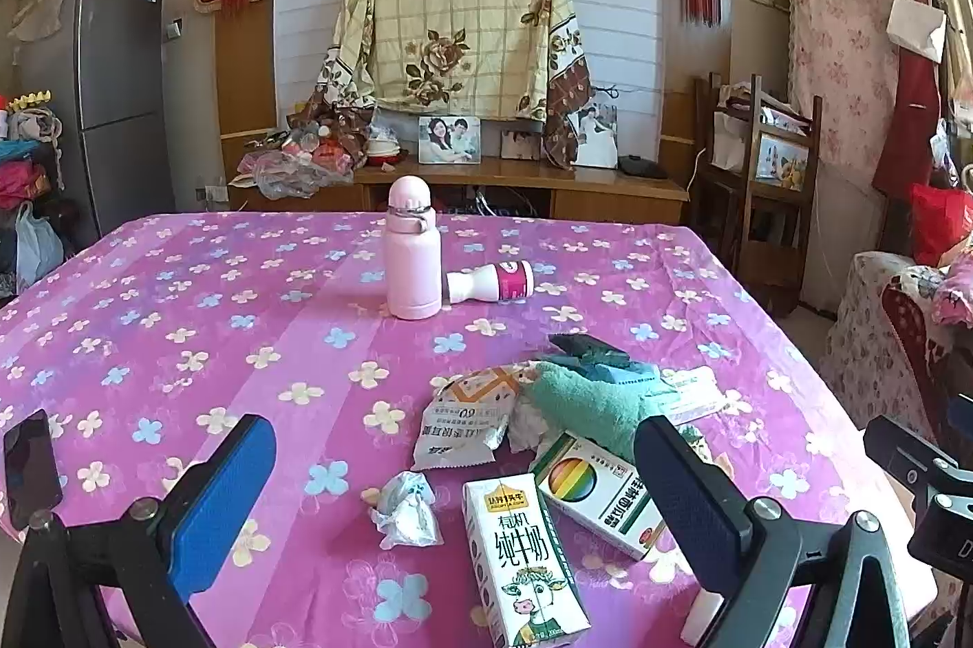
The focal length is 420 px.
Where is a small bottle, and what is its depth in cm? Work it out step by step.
Pixel: (508, 280)
Endpoints: (448, 287), (532, 278)
Size in the image = √((532 - 448)² + (287 - 278)²) = 84 px
Physical size ≈ 10.8 cm
Distance from the camera = focal length × physical size / size in the image = 420 × 10.8 / 84 = 54.0 cm
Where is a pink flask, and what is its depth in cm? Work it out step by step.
Pixel: (412, 239)
Endpoints: (408, 175), (414, 319)
Size in the image = √((414 - 408)² + (319 - 175)²) = 144 px
Physical size ≈ 17.0 cm
Distance from the camera = focal length × physical size / size in the image = 420 × 17.0 / 144 = 49.6 cm
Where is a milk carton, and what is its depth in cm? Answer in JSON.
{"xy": [523, 575], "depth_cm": 19.5}
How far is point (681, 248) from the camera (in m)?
0.743
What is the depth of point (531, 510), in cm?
23.6
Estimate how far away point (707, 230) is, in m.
1.588
